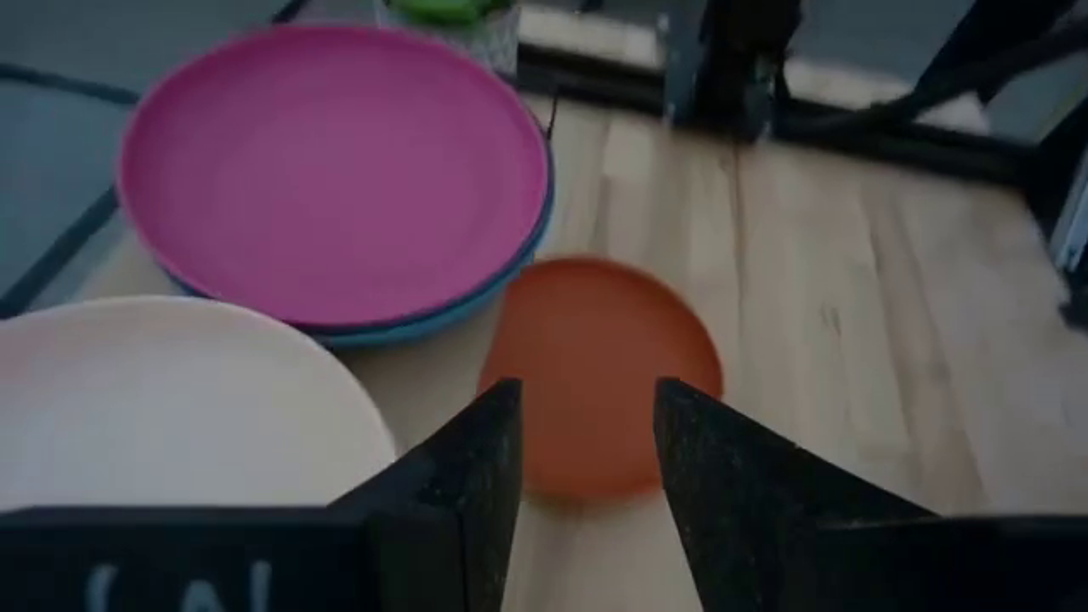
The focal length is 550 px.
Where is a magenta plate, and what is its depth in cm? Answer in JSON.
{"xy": [334, 179], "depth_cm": 27.3}
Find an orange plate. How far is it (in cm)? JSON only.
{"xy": [599, 332], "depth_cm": 43.9}
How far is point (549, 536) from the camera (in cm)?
35.6
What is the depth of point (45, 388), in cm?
20.2
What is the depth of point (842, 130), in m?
0.622
